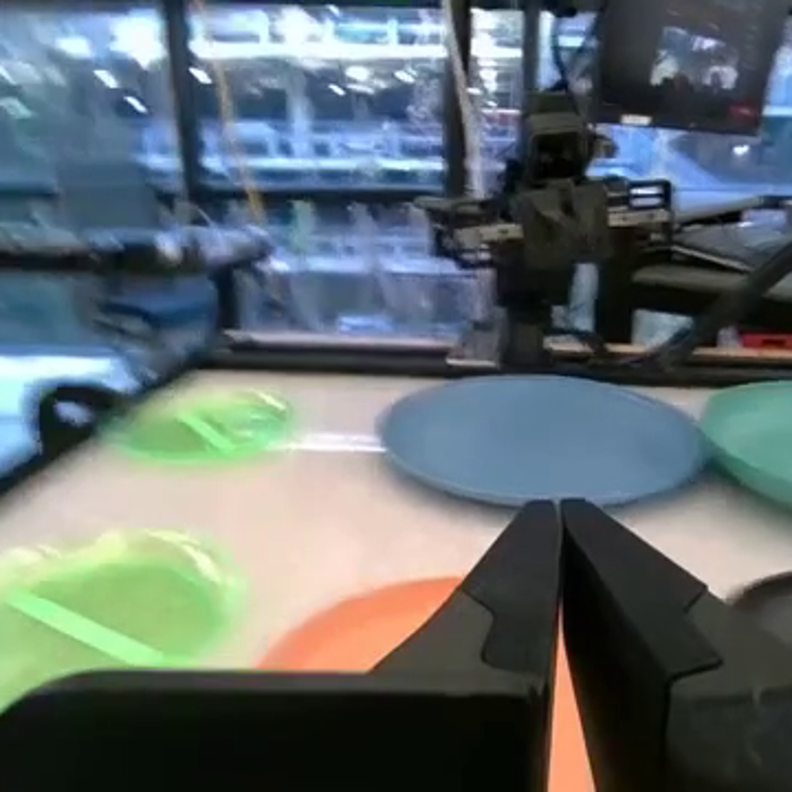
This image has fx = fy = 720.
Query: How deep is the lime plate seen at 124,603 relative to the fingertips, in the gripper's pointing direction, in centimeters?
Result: ~22.1 centimeters
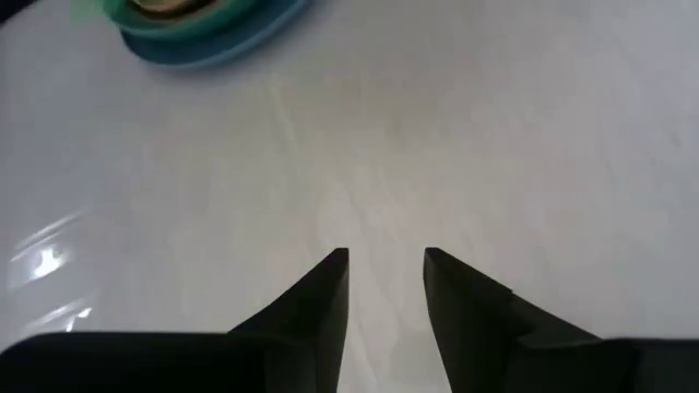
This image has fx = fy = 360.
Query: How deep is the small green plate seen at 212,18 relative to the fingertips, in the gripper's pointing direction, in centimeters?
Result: ~23.3 centimeters
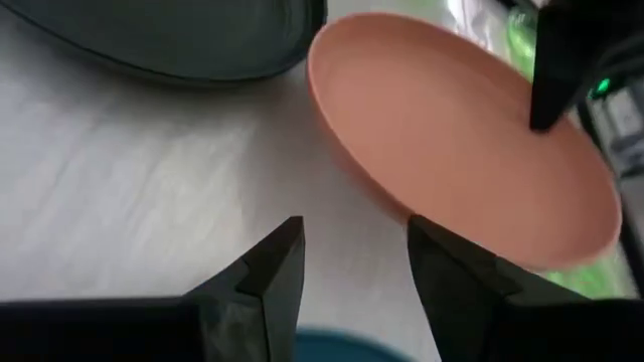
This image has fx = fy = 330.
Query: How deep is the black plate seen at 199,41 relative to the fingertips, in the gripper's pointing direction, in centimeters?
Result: ~10.9 centimeters
